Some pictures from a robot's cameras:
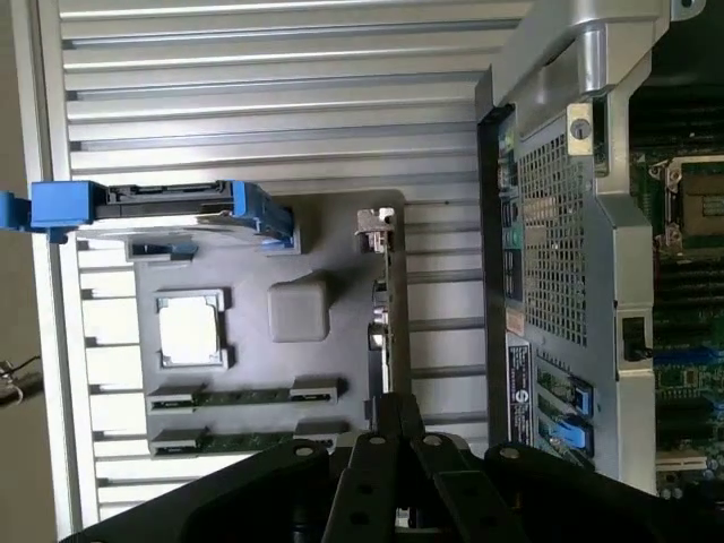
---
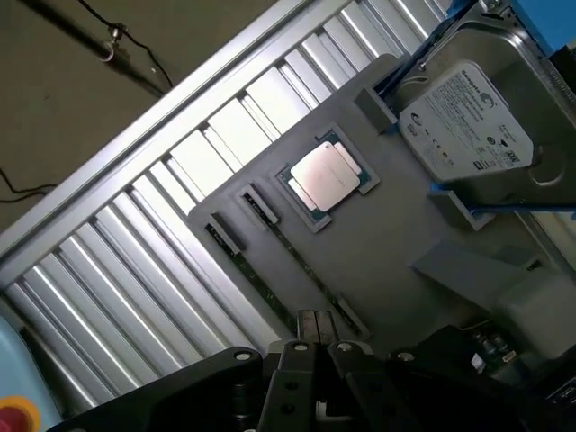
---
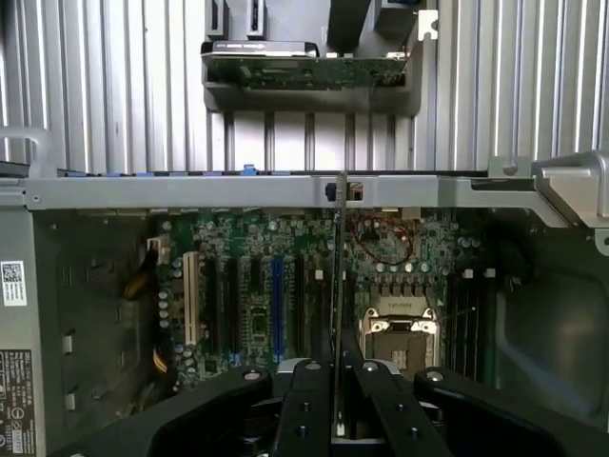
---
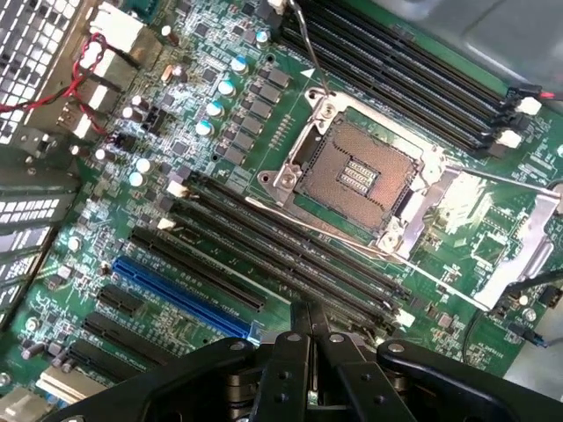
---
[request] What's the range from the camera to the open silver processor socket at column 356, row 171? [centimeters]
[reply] It's roughly 20.6 cm from the lens.
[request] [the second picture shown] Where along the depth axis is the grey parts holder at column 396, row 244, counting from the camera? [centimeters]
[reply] About 28.0 cm.
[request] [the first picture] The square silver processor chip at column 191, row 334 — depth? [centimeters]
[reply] It's about 34.4 cm away.
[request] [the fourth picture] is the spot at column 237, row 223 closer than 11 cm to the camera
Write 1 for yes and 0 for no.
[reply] 0
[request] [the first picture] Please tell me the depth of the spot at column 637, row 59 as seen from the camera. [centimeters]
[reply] Looks like 19.2 cm.
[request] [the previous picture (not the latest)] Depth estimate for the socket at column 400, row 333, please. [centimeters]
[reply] Maybe 35.7 cm.
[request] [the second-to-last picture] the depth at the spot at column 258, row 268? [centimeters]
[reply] I'd estimate 35.5 cm.
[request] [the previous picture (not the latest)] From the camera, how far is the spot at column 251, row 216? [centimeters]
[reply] It's 35.4 cm away.
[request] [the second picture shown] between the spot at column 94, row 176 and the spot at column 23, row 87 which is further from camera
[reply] Probably the spot at column 23, row 87.
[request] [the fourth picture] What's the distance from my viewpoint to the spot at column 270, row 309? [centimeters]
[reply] About 21.3 cm.
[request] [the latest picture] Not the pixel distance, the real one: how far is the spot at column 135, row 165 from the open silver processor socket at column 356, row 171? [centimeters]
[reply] About 12.9 cm.
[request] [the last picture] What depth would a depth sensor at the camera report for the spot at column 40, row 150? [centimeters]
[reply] It's 18.3 cm away.
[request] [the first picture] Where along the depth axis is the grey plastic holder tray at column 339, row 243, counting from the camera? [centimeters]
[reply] The camera is 35.5 cm from the grey plastic holder tray at column 339, row 243.
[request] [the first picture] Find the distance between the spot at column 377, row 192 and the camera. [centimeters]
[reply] Depth: 35.5 cm.
